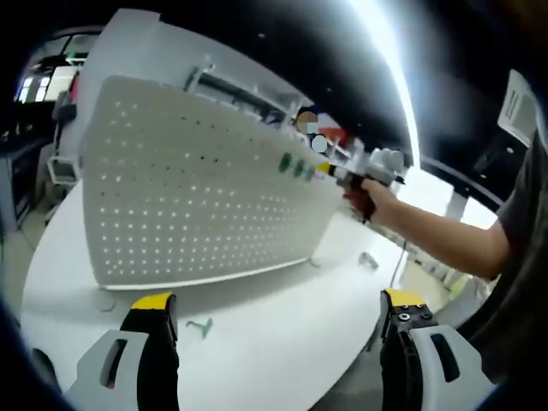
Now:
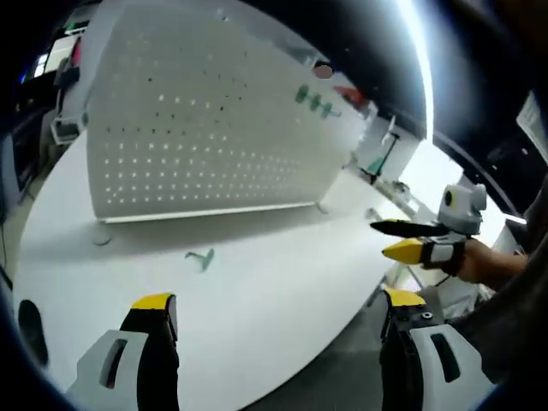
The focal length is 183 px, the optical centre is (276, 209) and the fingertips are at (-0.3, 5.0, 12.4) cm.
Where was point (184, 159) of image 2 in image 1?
[178, 225]
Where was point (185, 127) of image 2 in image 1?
[177, 194]
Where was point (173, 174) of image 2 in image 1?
[168, 239]
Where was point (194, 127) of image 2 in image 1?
[186, 194]
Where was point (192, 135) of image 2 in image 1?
[184, 203]
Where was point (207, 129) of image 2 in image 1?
[199, 196]
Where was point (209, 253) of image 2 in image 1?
[208, 322]
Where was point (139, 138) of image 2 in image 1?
[134, 204]
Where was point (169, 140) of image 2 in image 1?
[163, 207]
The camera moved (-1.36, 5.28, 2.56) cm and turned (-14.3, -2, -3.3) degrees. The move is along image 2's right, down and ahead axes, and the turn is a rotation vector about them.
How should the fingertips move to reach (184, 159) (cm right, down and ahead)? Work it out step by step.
Same point in image 1: (178, 225)
Lens distortion: too large to triangulate
Depth ≈ 27.8 cm
Right of the camera ≈ -15.9 cm
Down from the camera ≈ -8.6 cm
Offset = (right, down, depth) - fingertips = (-15.9, -8.6, 27.8) - (-0.3, 5.0, 12.4) = (-15.6, -13.6, 15.4) cm
Between the fingers? no
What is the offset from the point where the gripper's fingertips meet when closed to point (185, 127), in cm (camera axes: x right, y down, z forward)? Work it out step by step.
Same point in image 1: (177, 194)
Lens distortion: too large to triangulate
Depth ≈ 24.2 cm
Right of the camera ≈ -14.5 cm
Down from the camera ≈ -13.0 cm
Offset = (right, down, depth) - fingertips = (-14.5, -13.0, 24.2) - (-0.3, 5.0, 12.4) = (-14.2, -18.0, 11.8) cm
Between the fingers? no
